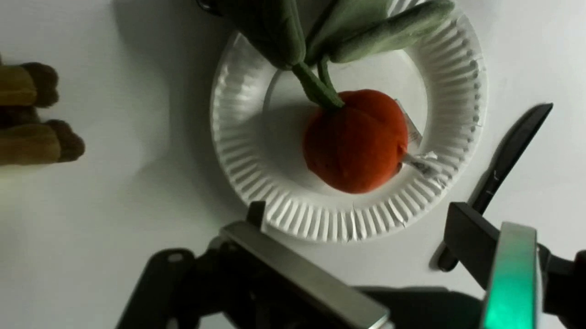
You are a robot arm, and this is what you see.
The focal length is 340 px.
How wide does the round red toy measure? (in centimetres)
6.7 cm or so.
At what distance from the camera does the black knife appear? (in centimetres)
30.9 cm, roughly.
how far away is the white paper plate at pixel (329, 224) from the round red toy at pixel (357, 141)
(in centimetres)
Just about 11.6 cm.
